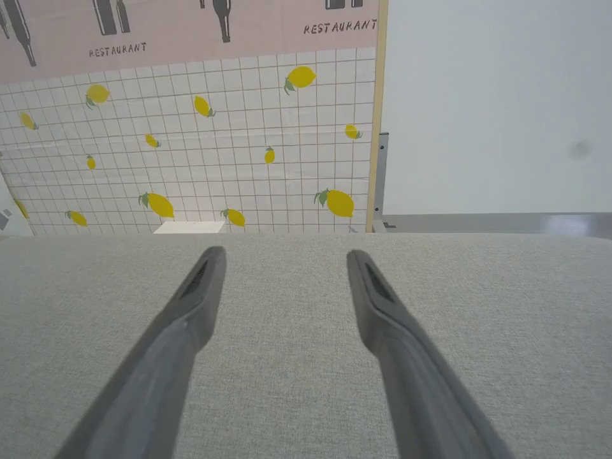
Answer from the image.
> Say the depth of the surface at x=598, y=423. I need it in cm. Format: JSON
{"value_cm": 21.4}
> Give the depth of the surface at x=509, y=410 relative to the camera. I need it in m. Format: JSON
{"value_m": 0.223}
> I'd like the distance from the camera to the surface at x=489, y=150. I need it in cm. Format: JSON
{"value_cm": 104.0}
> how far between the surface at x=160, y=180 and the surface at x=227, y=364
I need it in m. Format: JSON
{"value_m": 0.863}
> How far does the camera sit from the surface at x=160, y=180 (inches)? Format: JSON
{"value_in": 38.2}
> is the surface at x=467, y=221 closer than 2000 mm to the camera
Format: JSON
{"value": true}
